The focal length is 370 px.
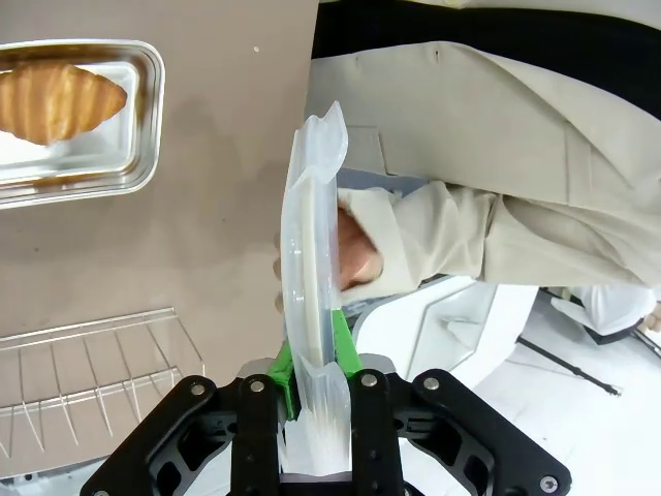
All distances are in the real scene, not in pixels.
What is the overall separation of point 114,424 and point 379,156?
1.556 feet

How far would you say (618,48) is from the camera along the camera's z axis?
0.762 feet

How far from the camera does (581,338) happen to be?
2404 mm

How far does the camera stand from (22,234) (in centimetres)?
26.6

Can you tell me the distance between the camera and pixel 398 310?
0.731 meters

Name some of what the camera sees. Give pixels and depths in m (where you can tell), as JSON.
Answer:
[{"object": "uncovered container", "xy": [114, 145], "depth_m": 0.302}, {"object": "clear white-rimmed lid", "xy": [310, 238]}]

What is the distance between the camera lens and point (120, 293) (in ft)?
1.171

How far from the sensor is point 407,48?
358 mm

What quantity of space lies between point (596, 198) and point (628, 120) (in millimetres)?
86

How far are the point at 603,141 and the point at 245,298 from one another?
1.444ft

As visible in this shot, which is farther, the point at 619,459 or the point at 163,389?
the point at 619,459

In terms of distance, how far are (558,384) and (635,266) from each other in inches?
88.69

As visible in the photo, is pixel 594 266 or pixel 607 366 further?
pixel 607 366

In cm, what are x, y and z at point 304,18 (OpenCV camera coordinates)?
(-3.0, -27.3, 37.5)

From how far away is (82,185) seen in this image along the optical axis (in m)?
0.295

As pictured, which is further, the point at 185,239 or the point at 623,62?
the point at 185,239

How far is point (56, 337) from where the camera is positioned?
316mm

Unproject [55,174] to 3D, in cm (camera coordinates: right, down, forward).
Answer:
(-25.0, -7.4, 27.3)
